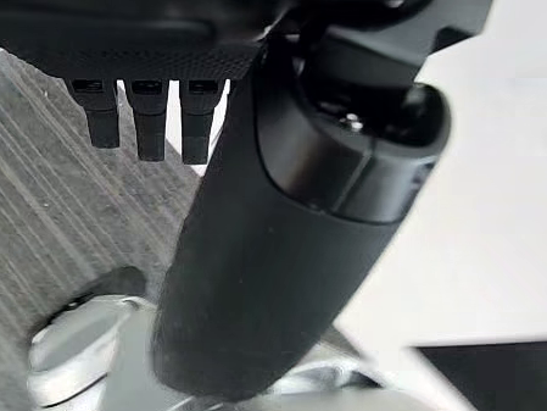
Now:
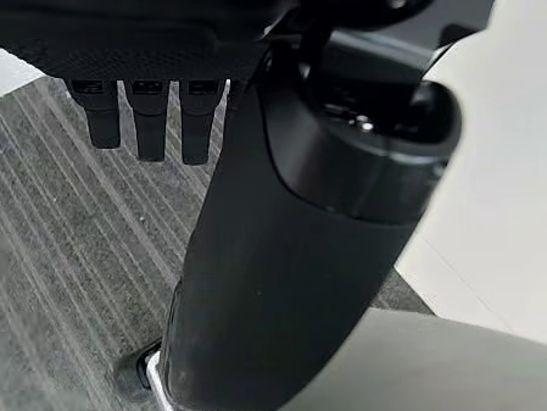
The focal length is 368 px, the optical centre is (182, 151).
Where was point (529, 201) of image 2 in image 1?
hidden
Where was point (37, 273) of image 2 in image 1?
out of view
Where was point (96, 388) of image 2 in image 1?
[10, 354]
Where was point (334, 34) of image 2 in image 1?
on the gripper
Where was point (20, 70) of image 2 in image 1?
out of view
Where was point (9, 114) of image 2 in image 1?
out of view
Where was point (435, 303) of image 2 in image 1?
hidden
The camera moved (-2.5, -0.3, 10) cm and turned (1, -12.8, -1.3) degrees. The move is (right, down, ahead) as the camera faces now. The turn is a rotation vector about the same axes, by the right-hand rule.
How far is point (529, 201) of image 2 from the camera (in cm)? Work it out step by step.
In image 1: hidden, so can't triangulate
Depth ≈ 32.8 cm
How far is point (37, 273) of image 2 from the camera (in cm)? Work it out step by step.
In image 1: out of view, so can't triangulate
Depth ≈ 49.8 cm
